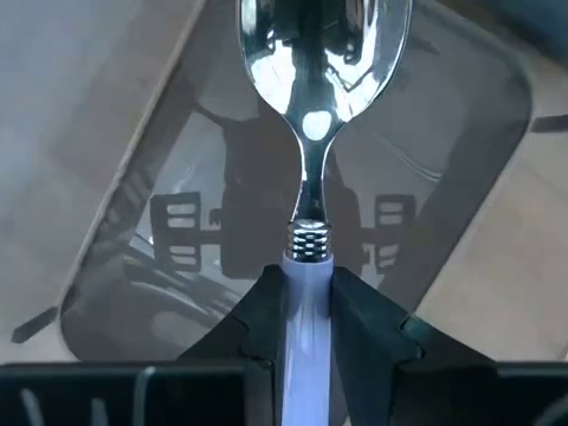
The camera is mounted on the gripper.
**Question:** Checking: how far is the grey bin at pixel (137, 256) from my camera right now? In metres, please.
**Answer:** 0.143

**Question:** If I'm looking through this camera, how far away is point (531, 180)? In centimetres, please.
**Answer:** 14.2

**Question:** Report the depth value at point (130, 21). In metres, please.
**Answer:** 0.133

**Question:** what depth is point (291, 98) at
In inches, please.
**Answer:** 3.5

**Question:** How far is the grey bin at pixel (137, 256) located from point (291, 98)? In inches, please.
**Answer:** 3.5

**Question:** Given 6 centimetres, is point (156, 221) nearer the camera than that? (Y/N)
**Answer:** N

